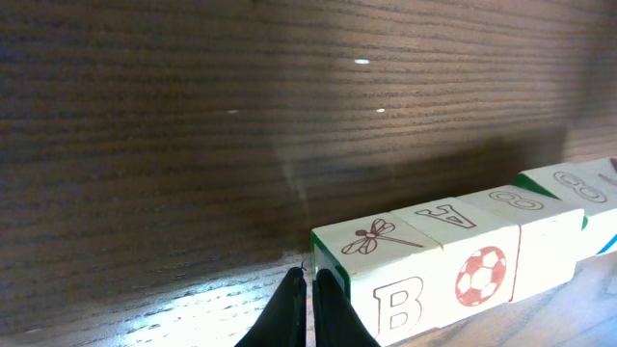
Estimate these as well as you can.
1. How far away does pixel (308,84) sit from the point where this was shot?
approximately 3.7 inches
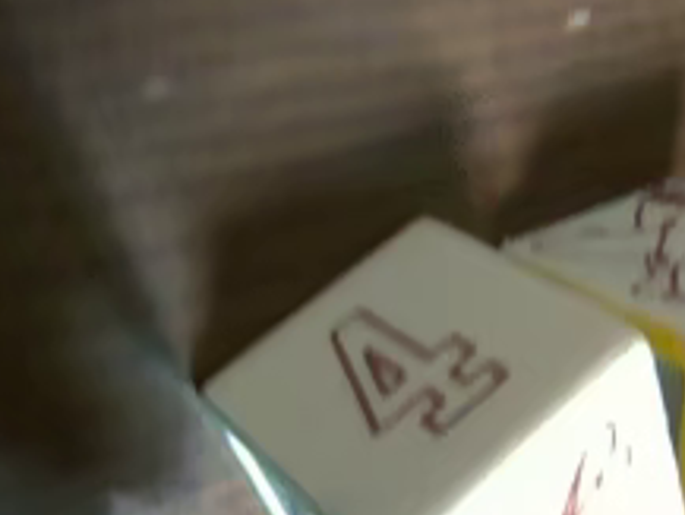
2. How far away does pixel (118,393) sit from the point where this was shot?
approximately 3.8 inches
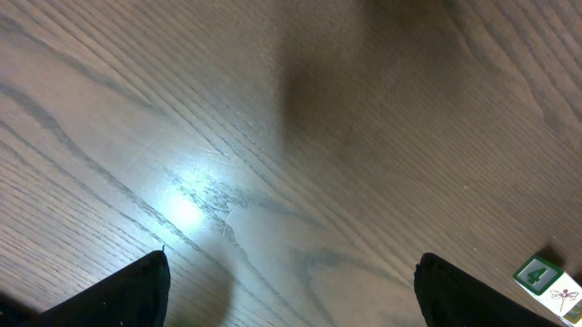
3. How far away does pixel (233,297) sit from the point where this was shot?
approximately 10.0 inches
